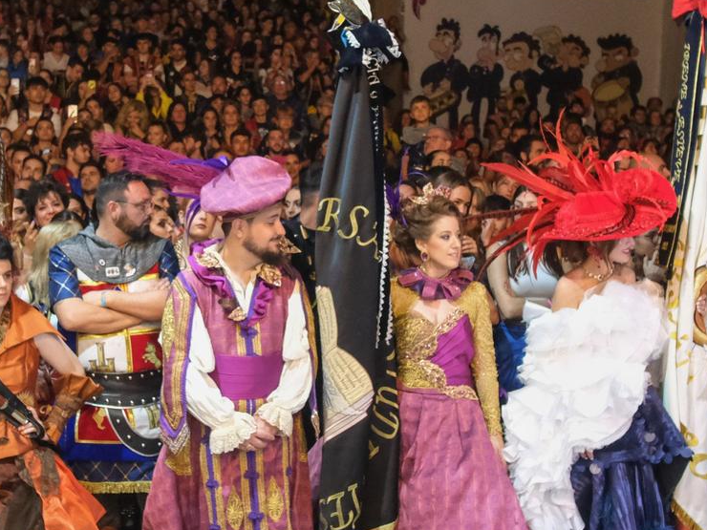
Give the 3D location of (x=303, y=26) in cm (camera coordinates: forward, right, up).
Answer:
(1633, -80, 377)

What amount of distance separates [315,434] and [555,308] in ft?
3.68

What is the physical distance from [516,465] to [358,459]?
628mm

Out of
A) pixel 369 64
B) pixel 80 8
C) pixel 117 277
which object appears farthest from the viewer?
pixel 80 8

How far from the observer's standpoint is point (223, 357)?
388cm

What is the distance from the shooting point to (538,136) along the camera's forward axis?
42.8 feet

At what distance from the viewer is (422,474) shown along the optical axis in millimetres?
4044

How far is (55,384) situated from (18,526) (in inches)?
24.8

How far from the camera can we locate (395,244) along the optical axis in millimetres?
4511

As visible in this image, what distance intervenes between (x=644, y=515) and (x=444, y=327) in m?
1.09

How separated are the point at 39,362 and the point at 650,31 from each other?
15.2 metres

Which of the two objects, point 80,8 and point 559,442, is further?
point 80,8

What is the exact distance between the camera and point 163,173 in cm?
442

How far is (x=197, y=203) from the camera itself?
4331 mm

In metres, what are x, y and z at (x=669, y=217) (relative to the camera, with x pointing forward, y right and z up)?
(4.35, 1.29, 0.20)

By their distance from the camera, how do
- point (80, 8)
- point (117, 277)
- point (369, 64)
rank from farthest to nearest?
point (80, 8), point (117, 277), point (369, 64)

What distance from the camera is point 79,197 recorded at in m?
7.82

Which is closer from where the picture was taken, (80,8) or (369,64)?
(369,64)

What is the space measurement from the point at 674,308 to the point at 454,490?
1.24 m

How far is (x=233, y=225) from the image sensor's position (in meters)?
3.89

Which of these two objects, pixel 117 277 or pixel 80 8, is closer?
pixel 117 277

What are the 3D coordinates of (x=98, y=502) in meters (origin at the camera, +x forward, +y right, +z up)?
(4.01, -0.98, -0.91)

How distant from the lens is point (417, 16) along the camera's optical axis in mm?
16828
